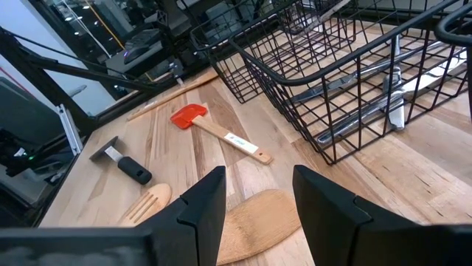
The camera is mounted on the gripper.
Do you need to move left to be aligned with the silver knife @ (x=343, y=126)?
No.

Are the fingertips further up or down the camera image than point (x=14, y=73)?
Down.

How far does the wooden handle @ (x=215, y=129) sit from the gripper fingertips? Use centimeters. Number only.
30.3

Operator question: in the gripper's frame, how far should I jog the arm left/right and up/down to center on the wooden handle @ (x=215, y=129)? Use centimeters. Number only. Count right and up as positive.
-5.6, -8.0

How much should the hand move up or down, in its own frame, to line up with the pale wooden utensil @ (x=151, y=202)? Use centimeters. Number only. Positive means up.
-14.7

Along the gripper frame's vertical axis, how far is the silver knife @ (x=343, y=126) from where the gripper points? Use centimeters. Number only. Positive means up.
-3.3

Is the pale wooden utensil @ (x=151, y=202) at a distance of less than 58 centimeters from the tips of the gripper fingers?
Yes.

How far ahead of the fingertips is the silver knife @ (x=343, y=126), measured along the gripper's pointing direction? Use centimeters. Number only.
16.6

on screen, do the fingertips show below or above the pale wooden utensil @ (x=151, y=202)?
Above.

